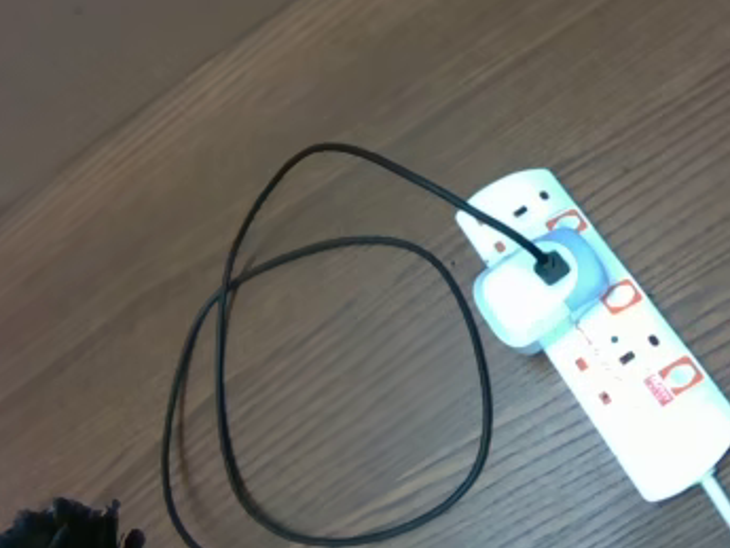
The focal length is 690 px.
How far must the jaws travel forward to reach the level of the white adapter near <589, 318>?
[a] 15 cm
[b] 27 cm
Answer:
[b]
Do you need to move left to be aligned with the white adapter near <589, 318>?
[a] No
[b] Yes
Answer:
[a]
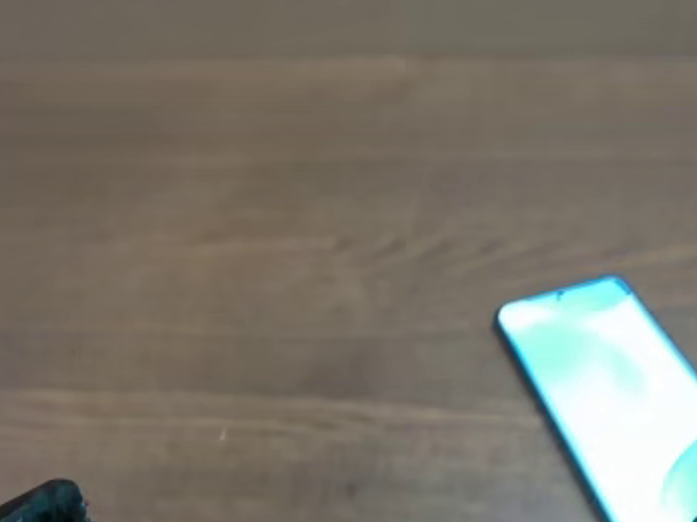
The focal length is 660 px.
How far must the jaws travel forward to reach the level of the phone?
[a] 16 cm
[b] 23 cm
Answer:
[a]
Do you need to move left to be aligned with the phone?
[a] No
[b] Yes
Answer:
[a]
